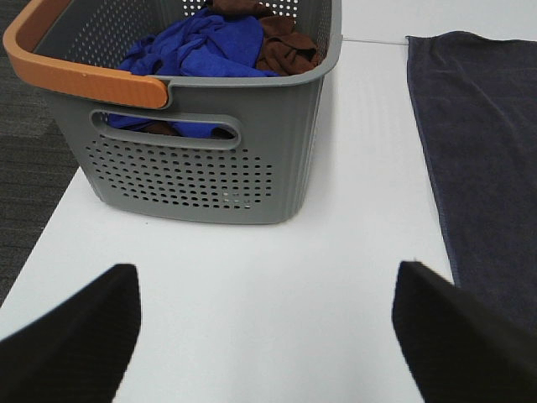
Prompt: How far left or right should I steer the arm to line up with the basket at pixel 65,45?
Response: 19.0cm left

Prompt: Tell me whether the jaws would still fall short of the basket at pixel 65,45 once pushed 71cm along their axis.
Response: No

